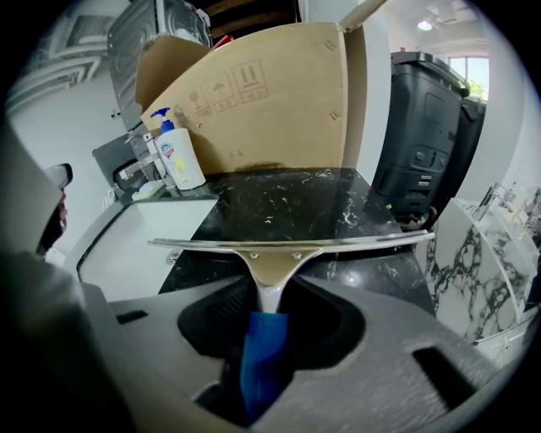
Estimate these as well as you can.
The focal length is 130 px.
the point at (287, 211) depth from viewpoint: 18.6 cm
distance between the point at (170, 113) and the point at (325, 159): 39.0 cm
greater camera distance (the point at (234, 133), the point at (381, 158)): the point at (381, 158)
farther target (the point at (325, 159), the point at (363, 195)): the point at (325, 159)
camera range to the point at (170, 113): 20.9 cm
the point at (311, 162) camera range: 28.1 cm
